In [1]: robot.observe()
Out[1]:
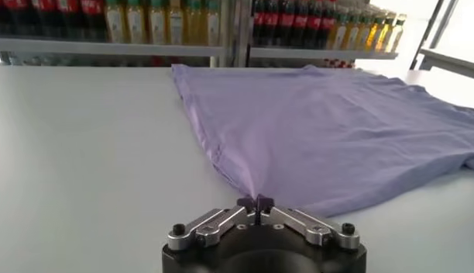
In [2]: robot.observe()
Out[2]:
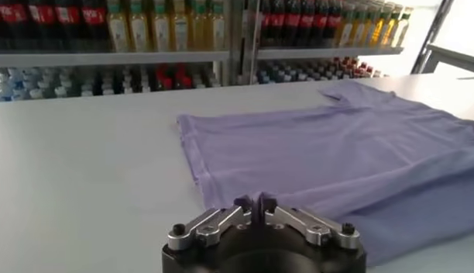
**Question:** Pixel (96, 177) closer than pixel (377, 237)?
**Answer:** no

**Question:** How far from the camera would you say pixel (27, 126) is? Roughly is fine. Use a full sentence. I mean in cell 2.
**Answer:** The z-distance from the camera to pixel (27, 126) is 38 centimetres.

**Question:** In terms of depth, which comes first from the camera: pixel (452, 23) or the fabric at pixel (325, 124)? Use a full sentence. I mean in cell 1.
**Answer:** In the depth comparison of pixel (452, 23) and the fabric at pixel (325, 124), the closer one is the fabric at pixel (325, 124).

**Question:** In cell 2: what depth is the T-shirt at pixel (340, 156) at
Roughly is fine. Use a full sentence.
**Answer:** The range from the camera to the T-shirt at pixel (340, 156) is 39 centimetres.

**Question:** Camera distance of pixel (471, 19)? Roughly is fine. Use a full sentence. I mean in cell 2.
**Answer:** The camera sees pixel (471, 19) at a depth of 216 centimetres.

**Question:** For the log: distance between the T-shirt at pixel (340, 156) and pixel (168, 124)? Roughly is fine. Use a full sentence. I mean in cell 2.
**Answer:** The T-shirt at pixel (340, 156) and pixel (168, 124) are 28 centimetres apart.

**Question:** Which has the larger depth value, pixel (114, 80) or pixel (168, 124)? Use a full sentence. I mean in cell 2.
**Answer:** Between pixel (168, 124) and pixel (114, 80), the one that lies farther from the camera is pixel (114, 80).

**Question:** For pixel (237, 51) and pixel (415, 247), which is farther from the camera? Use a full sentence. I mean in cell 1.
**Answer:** When pixel (237, 51) and pixel (415, 247) are compared by camera distance, the farther is pixel (237, 51).

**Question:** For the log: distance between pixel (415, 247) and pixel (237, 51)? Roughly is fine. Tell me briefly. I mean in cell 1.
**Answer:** Straight-line distance, pixel (415, 247) to pixel (237, 51): 90 centimetres.

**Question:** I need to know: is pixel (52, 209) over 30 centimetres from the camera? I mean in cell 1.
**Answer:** no

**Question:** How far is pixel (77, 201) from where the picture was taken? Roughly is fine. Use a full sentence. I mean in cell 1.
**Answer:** The range from the camera to pixel (77, 201) is 22 centimetres.

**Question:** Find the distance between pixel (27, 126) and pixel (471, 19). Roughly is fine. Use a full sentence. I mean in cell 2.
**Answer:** A string stretched from pixel (27, 126) to pixel (471, 19) would measure 308 centimetres.

